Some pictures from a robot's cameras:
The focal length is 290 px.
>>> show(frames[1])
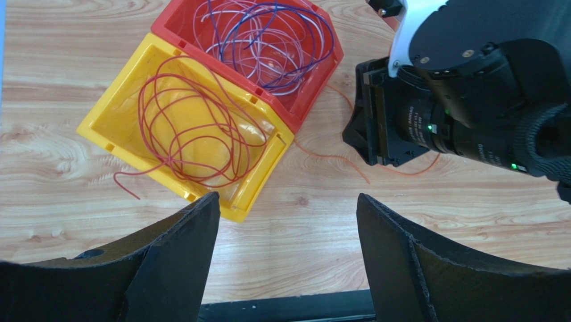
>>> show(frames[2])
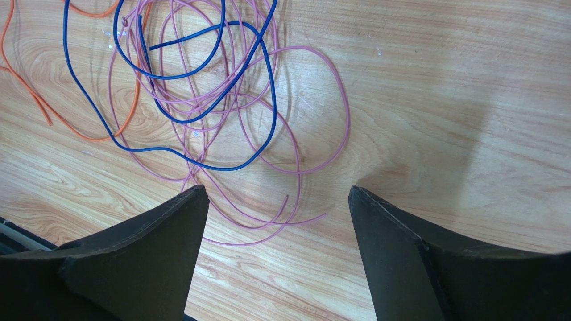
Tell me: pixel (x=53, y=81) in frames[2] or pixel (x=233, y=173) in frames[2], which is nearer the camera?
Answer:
pixel (x=233, y=173) in frames[2]
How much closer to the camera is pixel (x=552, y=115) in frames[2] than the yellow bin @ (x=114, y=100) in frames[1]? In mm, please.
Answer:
166 mm
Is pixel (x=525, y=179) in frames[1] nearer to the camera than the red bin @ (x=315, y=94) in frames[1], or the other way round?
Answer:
the red bin @ (x=315, y=94) in frames[1]
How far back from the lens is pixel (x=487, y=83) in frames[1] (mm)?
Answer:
139 mm
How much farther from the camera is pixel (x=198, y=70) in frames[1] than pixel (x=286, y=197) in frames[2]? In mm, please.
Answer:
119 mm
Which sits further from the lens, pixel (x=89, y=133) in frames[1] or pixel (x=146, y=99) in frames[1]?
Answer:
pixel (x=146, y=99) in frames[1]
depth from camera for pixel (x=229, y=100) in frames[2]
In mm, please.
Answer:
165 mm
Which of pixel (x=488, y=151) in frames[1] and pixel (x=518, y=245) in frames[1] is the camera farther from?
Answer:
pixel (x=518, y=245) in frames[1]
